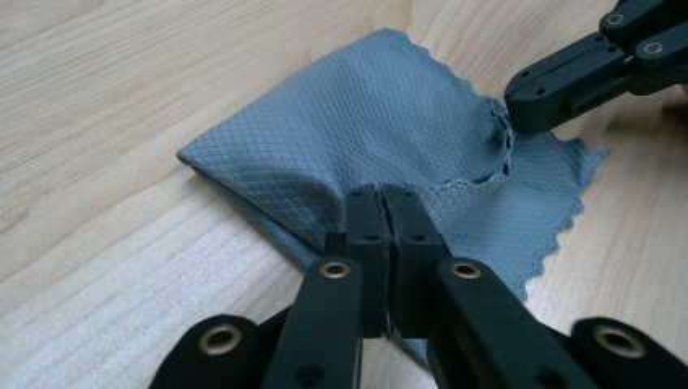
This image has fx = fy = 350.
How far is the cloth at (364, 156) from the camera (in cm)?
12.7
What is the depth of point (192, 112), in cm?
14.7
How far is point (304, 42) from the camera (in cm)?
18.3
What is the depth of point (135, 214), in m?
0.119
